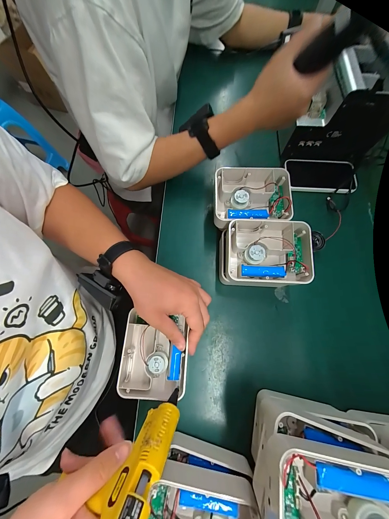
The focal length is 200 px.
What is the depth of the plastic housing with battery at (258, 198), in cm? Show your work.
Edges: (214, 198), (292, 198)
Physical size ~ 13.7 cm
Size in the image = 292 - 214 = 78 px
Depth = focal length * physical size / size in the image = 200 * 13.7 / 78 = 35.1 cm
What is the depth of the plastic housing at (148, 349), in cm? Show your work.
Edges: (133, 308), (133, 399)
Physical size ~ 14.2 cm
Size in the image = 399 - 308 = 91 px
Depth = focal length * physical size / size in the image = 200 * 14.2 / 91 = 31.2 cm
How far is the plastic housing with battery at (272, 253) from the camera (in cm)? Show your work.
Edges: (218, 254), (313, 254)
Physical size ~ 15.2 cm
Size in the image = 313 - 218 = 95 px
Depth = focal length * physical size / size in the image = 200 * 15.2 / 95 = 32.0 cm
